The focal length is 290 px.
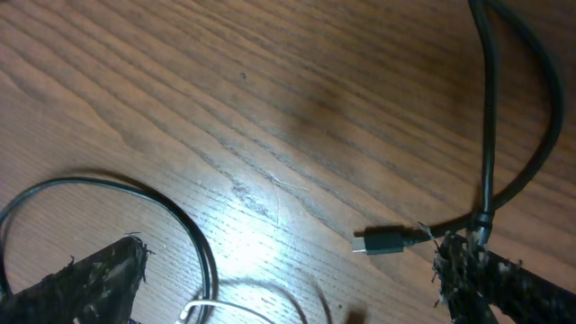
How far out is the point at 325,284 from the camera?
0.584 feet

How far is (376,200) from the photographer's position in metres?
0.164

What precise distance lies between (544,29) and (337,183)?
0.123m

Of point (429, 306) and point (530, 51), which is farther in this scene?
point (429, 306)

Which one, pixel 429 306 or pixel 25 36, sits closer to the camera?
pixel 429 306

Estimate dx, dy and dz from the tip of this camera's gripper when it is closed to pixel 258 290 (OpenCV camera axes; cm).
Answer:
(-1.7, 4.9, 9.3)

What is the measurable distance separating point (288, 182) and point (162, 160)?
84 millimetres

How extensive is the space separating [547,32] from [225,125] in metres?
0.170

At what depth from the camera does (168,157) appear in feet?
0.616

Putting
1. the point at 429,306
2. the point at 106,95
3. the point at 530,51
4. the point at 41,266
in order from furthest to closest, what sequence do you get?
the point at 41,266 > the point at 106,95 > the point at 429,306 > the point at 530,51

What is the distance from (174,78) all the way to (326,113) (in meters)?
0.096

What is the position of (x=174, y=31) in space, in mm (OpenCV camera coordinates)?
(-67, -78, 175)

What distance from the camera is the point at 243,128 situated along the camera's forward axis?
0.174m

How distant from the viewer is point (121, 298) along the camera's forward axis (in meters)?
0.082

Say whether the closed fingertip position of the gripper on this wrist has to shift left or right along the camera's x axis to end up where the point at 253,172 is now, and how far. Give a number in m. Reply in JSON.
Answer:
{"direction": "left", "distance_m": 0.019}

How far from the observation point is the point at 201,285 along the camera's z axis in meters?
0.196

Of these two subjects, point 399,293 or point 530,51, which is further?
point 399,293

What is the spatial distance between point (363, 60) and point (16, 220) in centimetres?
27.6

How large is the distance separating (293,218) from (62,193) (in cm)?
17.1

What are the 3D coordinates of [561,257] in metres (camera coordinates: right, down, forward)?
(0.142, 0.050, 0.149)

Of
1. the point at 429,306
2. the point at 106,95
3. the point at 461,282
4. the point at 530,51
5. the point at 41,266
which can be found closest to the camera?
the point at 461,282

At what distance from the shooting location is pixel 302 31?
16.0 centimetres

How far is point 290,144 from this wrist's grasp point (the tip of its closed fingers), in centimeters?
8.7

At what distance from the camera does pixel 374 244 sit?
0.543ft

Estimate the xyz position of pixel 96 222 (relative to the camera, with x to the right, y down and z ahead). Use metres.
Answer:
(-0.135, 0.044, 0.207)

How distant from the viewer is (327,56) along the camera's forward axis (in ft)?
0.521

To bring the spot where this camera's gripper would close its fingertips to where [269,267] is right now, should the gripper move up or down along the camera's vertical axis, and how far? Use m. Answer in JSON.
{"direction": "down", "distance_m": 0.033}
